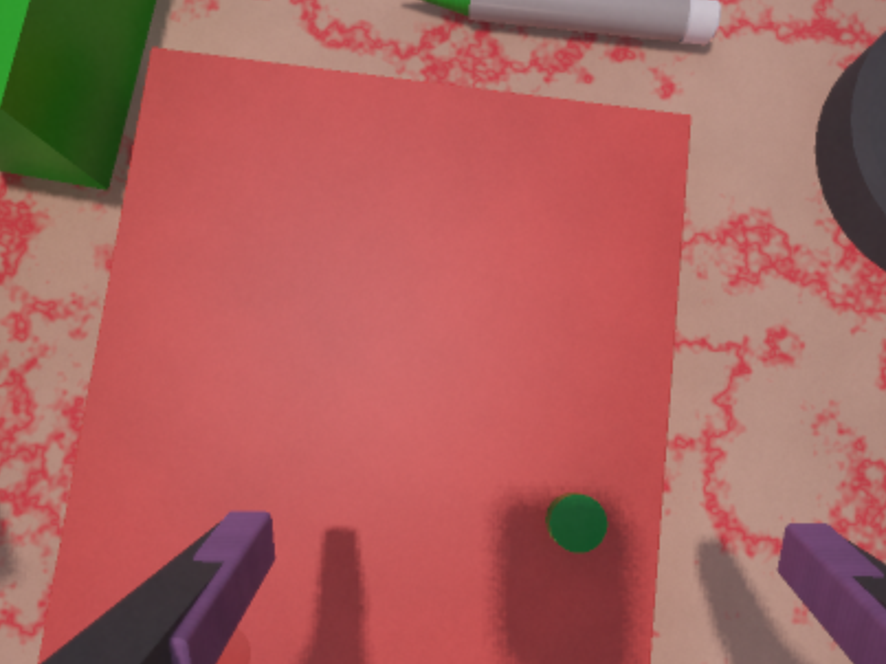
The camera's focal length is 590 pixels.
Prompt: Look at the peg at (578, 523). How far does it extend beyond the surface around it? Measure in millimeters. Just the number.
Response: 7

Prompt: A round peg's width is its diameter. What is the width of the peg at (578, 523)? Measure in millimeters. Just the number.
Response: 15

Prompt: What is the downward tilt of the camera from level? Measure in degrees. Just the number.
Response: 79

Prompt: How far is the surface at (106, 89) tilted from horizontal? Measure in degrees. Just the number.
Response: 90

